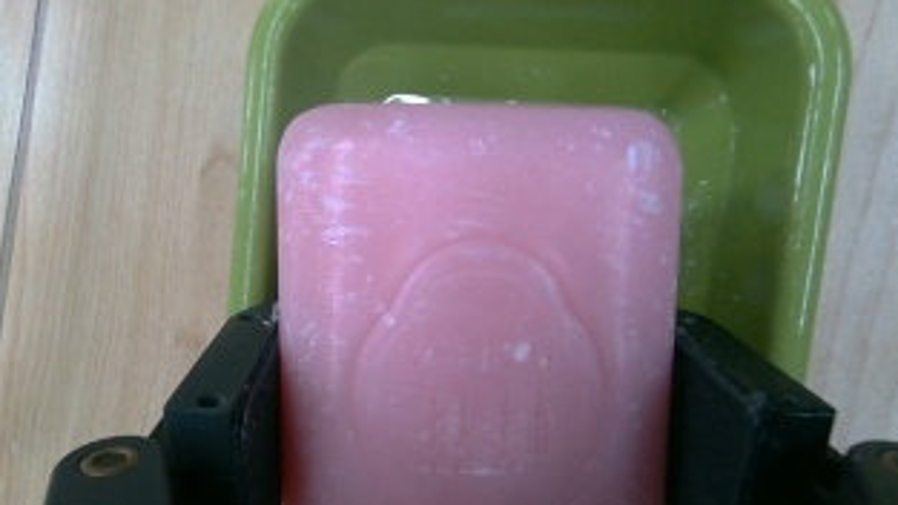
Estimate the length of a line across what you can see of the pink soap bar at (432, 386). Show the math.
Actual size: about 4.4 cm
Edges: (284, 384), (665, 390)
Size in pixels = sqrt((665 - 284)^2 + (390 - 384)^2) = 381 px
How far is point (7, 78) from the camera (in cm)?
14.7
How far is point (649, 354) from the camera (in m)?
0.07
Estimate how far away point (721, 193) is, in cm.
10.6
